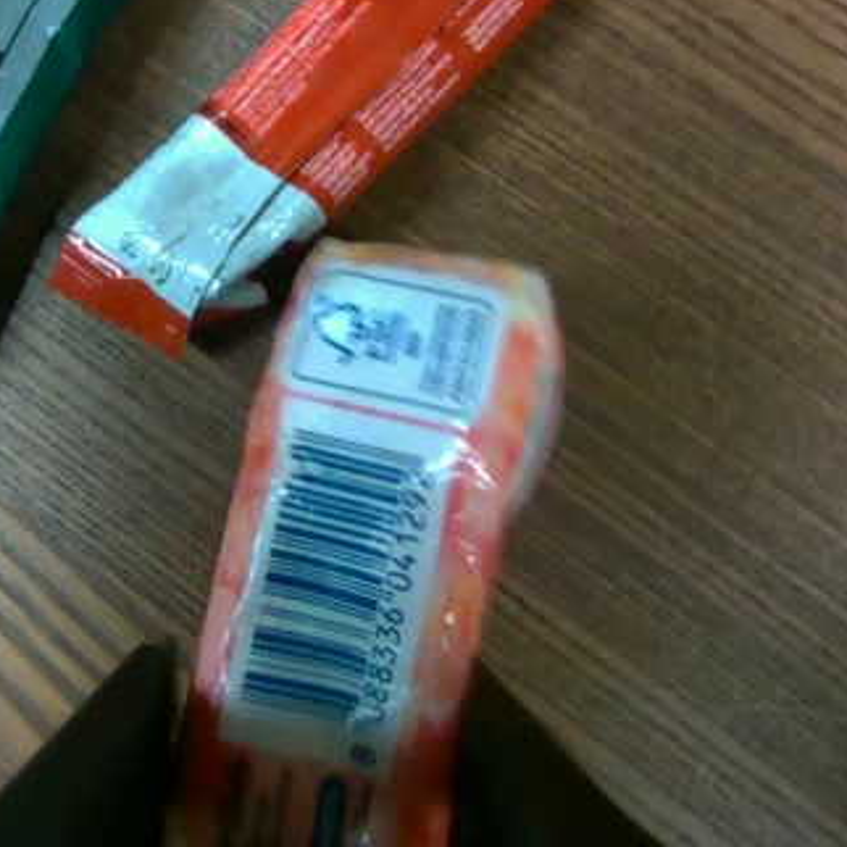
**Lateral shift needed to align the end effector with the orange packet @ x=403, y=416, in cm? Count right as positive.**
0.9

